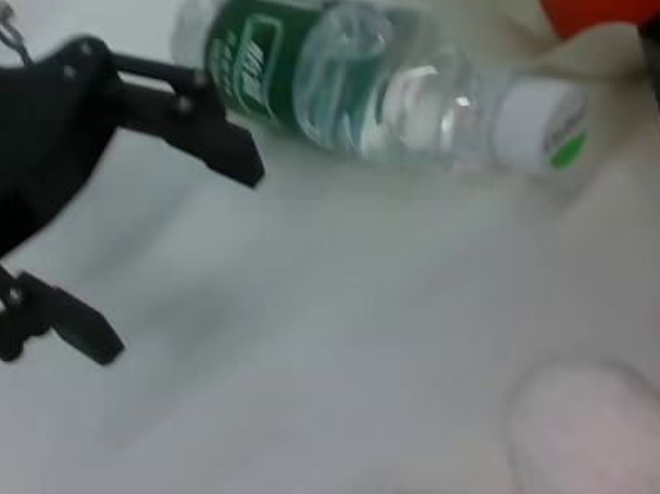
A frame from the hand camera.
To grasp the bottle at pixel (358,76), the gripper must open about 2 inches.
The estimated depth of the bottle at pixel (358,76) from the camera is 14 inches.
